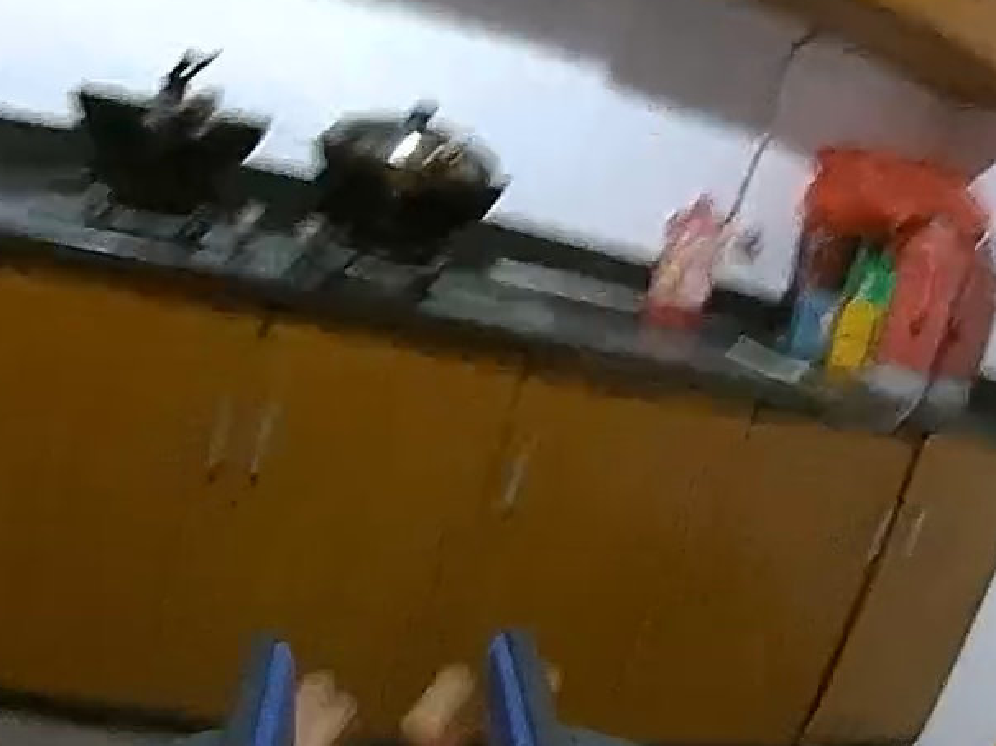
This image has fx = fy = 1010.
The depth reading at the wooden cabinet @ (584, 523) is 1520 millimeters.
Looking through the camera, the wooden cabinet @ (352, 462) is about 1406 millimeters away.
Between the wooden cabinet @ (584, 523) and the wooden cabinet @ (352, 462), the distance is 379 millimeters.
